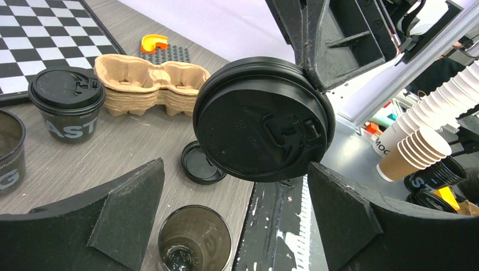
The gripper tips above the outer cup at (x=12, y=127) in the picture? Nope.
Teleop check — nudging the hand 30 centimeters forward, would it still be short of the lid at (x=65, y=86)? nope
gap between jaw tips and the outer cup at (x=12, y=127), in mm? It measures 311 millimeters.
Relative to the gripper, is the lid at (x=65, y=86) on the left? yep
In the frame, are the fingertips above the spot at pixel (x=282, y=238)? Yep.
